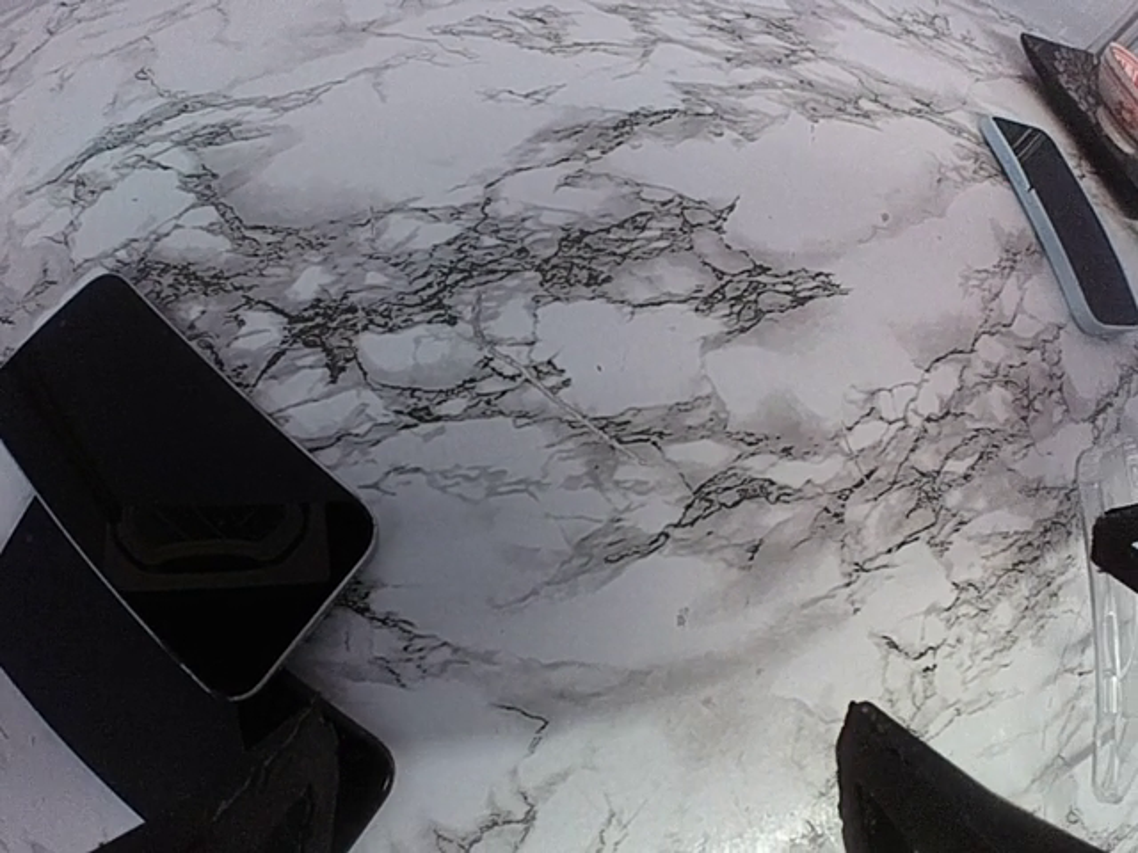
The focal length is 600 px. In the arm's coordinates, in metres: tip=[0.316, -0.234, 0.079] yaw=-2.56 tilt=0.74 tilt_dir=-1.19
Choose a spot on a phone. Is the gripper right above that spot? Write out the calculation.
Phone: at (226, 541)
Where the gripper would land: (542, 697)
Gap right in the picture ≈ -0.091 m
Gap up in the picture ≈ 0.040 m
Picture right, in the arm's axes = (cos(yaw), sin(yaw)) = (cos(-2.56), sin(-2.56)) = (-0.836, -0.549)
Picture up, in the arm's axes = (-sin(yaw), cos(yaw)) = (0.549, -0.836)
Move = gap right · picture right + gap up · picture up = -0.091 · (-0.836, -0.549) + 0.040 · (0.549, -0.836) = (0.098, 0.017) m
Goal = tip + move = (0.316, -0.234) + (0.098, 0.017) = (0.414, -0.217) m
Length of the move = √(0.098² + 0.017²) = 0.099 m
Lined up (within 0.02 m)? 0.099 ≥ 0.02, so no
